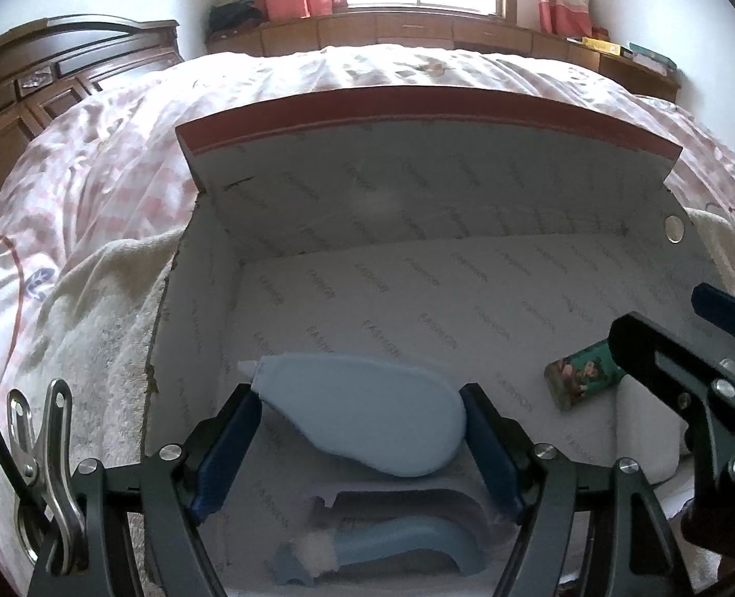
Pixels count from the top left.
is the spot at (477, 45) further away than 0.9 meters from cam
Yes.
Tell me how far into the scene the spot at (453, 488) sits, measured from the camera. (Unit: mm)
It's about 92 millimeters away.
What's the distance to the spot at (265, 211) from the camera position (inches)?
It's about 5.7 inches away.
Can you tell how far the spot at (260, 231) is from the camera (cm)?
I'd estimate 15.7 centimeters.
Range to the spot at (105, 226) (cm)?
Approximately 22.0 centimeters.
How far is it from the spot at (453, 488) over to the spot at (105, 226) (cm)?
It's about 33.5 centimeters.
